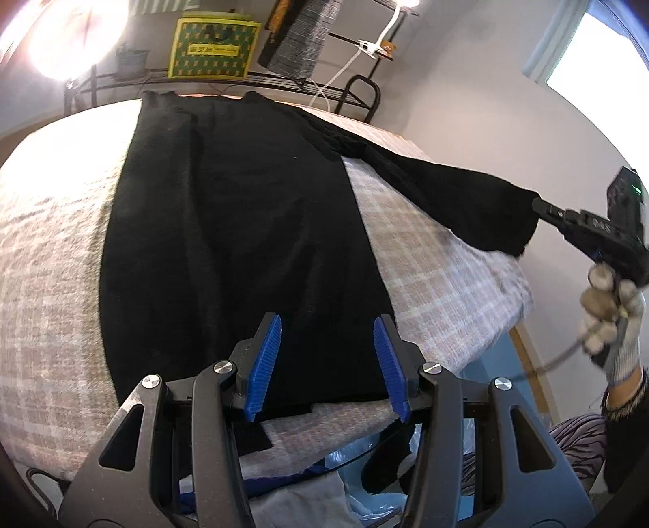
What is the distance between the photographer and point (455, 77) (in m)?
0.95

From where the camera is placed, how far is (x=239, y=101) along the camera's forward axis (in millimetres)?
443

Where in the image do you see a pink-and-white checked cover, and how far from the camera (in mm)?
[438,269], 342 mm

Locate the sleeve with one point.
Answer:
[466,202]

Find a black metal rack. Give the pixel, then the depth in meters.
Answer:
(356, 93), 1.236 meters

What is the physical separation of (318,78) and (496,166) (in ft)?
3.81

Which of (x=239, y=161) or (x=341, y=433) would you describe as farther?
(x=239, y=161)

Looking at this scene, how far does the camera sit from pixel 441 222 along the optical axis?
1.428 ft

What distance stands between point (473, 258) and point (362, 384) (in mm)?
352

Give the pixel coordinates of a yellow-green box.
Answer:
[213, 49]

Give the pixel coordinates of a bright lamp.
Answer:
[65, 44]

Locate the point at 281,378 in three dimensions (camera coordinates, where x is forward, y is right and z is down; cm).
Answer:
(17.7, -3.2, 9.3)

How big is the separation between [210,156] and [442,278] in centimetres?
37.7

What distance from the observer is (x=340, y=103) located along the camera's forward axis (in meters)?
1.25

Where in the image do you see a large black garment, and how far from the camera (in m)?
[243,226], 0.252 m

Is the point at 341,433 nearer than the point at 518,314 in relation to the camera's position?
Yes

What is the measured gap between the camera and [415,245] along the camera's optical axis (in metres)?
0.35

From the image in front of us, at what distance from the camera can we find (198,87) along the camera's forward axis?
0.92 meters

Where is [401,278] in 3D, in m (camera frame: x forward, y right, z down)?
(0.297, 0.098, 0.024)

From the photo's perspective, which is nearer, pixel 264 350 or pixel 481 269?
pixel 264 350

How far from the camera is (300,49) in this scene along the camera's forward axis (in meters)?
0.66

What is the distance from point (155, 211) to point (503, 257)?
0.68 meters

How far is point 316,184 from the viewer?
0.34m
